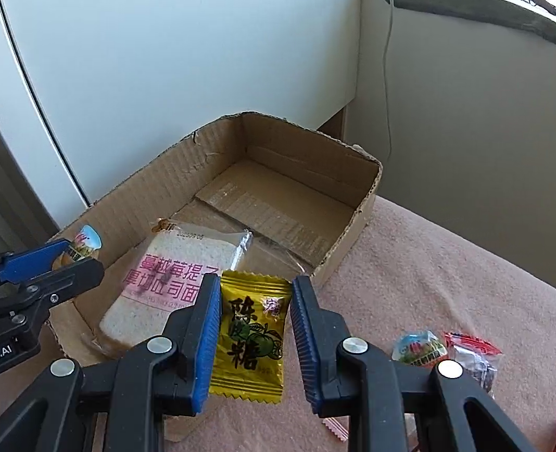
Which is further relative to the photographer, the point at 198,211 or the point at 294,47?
the point at 294,47

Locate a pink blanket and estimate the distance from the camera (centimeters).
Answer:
[484,271], 24.5 centimeters

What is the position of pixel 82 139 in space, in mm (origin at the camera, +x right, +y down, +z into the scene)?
(-177, -77, 245)

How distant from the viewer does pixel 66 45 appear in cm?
18.7

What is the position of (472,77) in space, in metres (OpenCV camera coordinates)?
(0.378, -0.270, 0.480)

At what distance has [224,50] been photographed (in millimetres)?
334

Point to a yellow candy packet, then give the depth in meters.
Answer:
(250,338), 0.108 meters

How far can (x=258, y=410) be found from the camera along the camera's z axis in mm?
187

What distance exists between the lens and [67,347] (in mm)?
155

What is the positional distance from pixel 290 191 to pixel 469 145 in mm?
481

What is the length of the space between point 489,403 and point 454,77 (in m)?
0.63

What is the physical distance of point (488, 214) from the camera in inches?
24.50

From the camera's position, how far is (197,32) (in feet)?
0.95

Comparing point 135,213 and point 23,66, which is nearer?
point 23,66

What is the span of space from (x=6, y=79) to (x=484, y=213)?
83.0 cm

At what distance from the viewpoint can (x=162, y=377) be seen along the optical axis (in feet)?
0.23

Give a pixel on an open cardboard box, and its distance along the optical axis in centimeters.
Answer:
(359, 209), 21.2 centimeters

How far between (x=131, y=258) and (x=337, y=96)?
535mm

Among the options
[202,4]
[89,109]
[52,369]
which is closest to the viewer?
[52,369]

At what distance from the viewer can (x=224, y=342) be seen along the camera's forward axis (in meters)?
0.11
